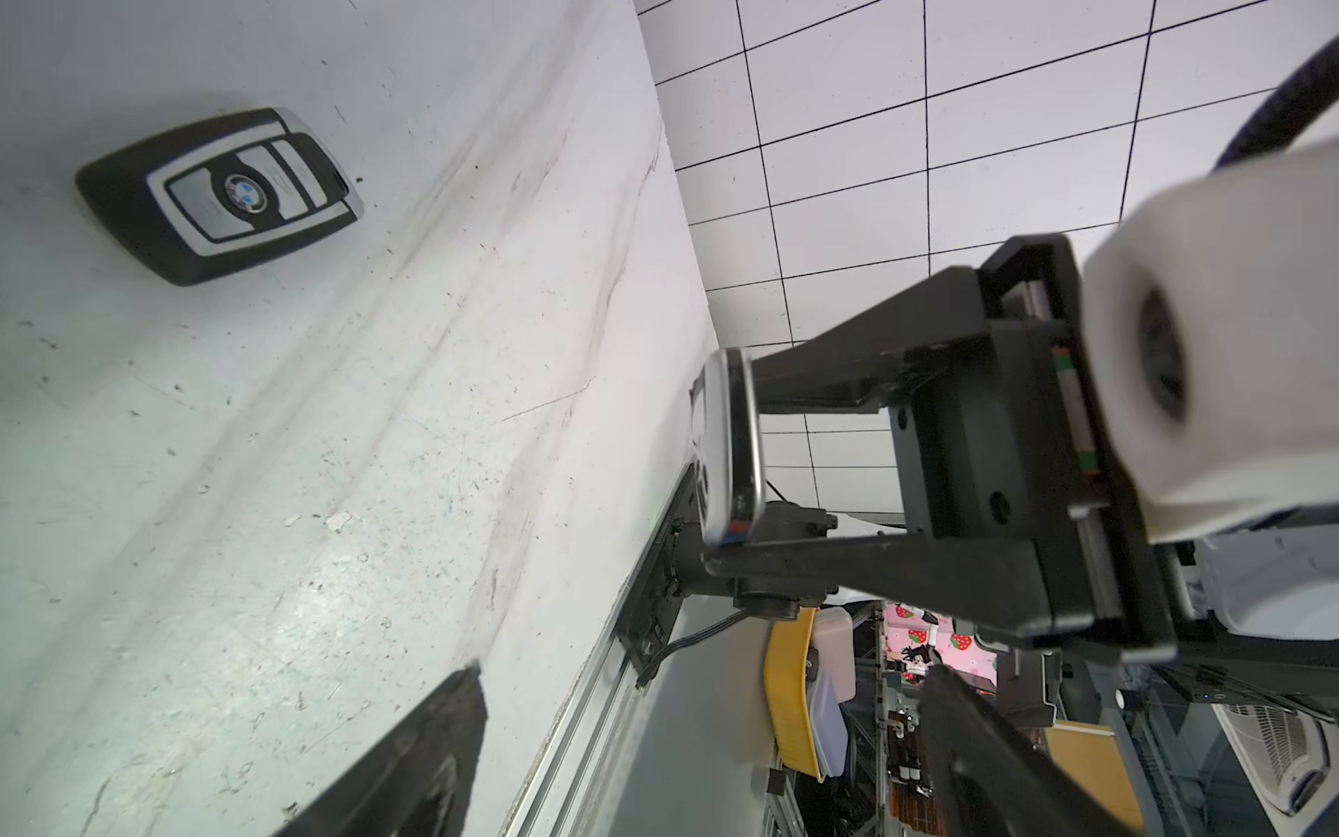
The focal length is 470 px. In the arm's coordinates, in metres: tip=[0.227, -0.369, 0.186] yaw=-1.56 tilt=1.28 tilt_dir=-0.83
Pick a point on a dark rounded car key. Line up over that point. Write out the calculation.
Dark rounded car key: pixel (230, 190)
Going straight down, the gripper lands at: (232, 629)
Offset right in the image ≈ -0.032 m
Offset up in the image ≈ 0.128 m
Image right, in the arm's axes = (cos(yaw), sin(yaw)) = (cos(-1.56), sin(-1.56)) = (0.011, -1.000)
Image up, in the arm's axes = (-sin(yaw), cos(yaw)) = (1.000, 0.011)
Move = offset right · image right + offset up · image up = -0.032 · (0.011, -1.000) + 0.128 · (1.000, 0.011) = (0.128, 0.033) m
Goal = tip + move = (0.227, -0.369) + (0.128, 0.033) = (0.355, -0.336) m
Distance to move = √(0.128² + 0.033²) = 0.132 m
Lined up to begin with (within 0.02 m)? 0.132 ≥ 0.02, so no
